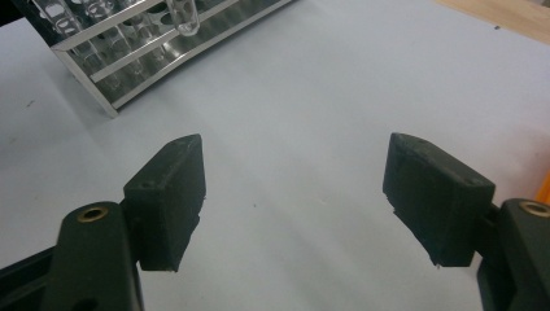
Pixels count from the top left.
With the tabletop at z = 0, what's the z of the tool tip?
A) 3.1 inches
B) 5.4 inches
A)

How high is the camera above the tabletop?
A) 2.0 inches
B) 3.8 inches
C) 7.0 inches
C)

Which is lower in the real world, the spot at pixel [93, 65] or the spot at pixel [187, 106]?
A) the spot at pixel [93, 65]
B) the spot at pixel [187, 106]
B)

